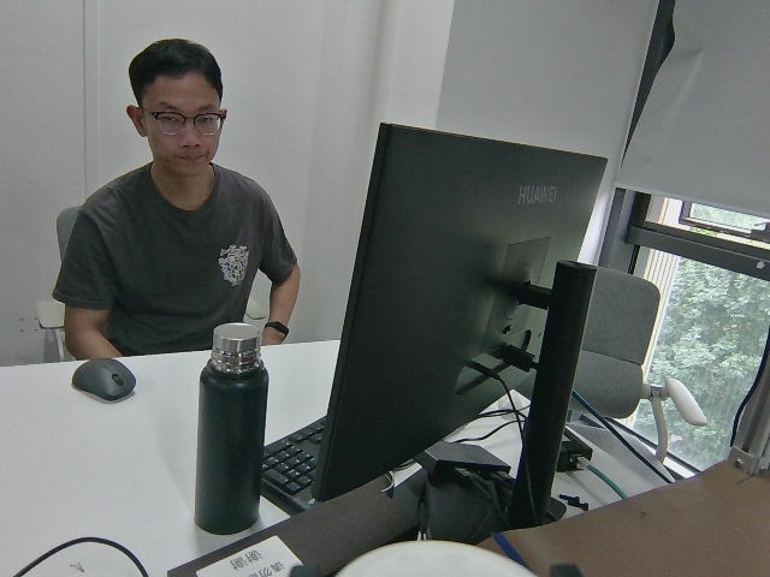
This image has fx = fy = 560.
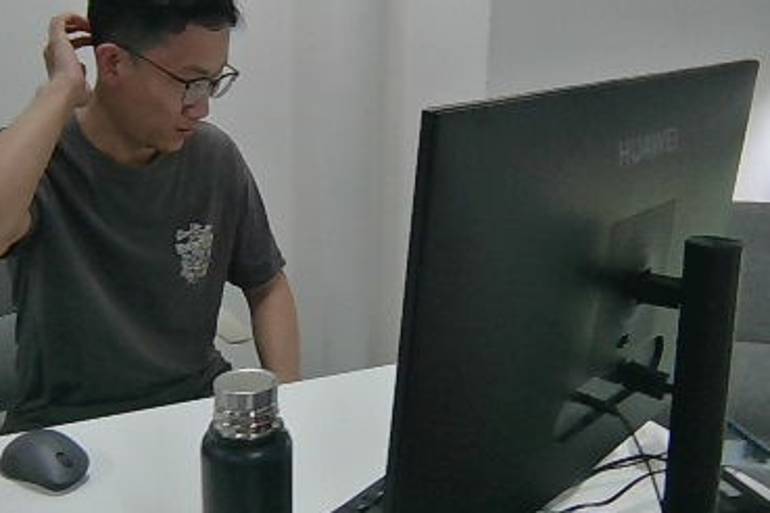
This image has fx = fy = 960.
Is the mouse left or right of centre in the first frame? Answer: left
